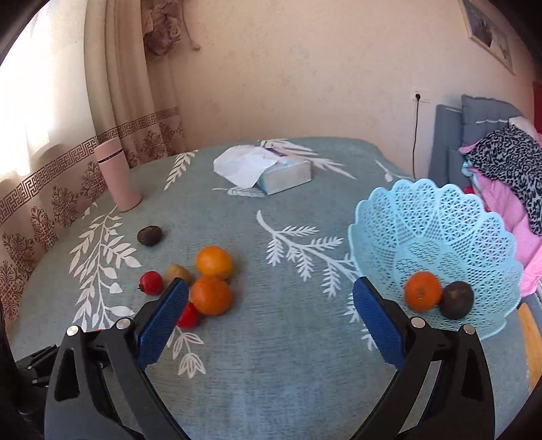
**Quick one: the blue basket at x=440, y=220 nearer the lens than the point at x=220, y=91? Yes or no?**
yes

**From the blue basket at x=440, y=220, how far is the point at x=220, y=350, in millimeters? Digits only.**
303

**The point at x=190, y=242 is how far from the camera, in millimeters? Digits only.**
281

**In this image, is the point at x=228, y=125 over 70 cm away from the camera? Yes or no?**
yes

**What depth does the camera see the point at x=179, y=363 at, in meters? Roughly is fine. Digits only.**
0.15

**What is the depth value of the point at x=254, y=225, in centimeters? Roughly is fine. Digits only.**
30

